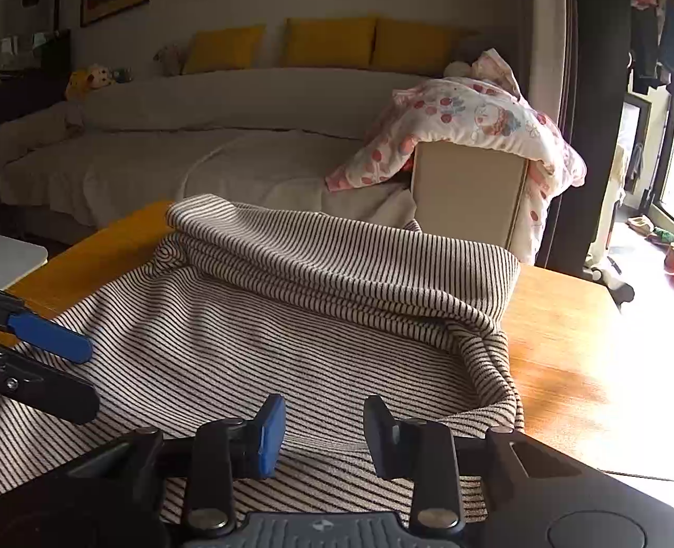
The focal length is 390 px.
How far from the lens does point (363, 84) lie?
1405 millimetres

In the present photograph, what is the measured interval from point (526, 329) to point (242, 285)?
0.237 metres

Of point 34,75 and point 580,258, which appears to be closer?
point 580,258

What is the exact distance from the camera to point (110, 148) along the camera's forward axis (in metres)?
1.355

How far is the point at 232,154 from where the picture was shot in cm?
110.8

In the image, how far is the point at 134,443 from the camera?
0.077m

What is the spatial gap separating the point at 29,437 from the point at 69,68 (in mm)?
2965

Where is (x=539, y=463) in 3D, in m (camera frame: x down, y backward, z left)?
(0.041, -0.071, -0.046)

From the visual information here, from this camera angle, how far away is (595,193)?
113.0cm

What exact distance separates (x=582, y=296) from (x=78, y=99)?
2620 mm

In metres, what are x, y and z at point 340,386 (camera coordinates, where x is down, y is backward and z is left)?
(0.065, -0.219, -0.002)

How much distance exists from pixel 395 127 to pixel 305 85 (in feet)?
2.889

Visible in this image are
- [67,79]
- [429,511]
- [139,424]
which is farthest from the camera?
[67,79]

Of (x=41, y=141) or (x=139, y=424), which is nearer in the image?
(x=139, y=424)

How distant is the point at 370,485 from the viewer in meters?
0.146

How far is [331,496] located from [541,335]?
234 millimetres

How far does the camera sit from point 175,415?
18.3 centimetres

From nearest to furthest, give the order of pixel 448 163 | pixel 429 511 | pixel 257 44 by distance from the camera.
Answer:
pixel 429 511 < pixel 448 163 < pixel 257 44

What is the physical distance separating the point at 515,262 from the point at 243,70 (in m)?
1.624

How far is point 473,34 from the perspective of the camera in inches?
48.66

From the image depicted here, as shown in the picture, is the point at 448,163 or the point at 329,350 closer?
the point at 329,350

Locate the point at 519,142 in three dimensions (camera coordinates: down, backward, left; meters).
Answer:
(-0.268, -0.690, -0.362)

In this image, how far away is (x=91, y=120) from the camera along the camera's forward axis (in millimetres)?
1846
